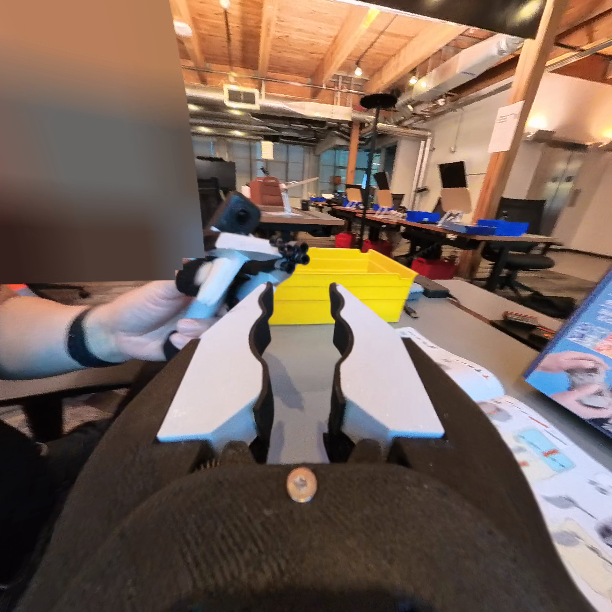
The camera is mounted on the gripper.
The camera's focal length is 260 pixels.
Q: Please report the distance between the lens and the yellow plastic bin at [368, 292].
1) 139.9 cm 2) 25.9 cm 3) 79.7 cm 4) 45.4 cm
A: 4)
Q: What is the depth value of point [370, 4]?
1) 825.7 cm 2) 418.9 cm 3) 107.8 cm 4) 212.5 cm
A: 4)
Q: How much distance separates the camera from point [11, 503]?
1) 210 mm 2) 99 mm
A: 1)
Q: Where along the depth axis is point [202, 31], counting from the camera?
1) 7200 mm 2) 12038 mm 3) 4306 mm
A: 3)
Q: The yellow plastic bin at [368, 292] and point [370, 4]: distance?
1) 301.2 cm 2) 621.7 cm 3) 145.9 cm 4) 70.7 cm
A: 1)
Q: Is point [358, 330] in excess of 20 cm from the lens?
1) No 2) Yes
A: 1)
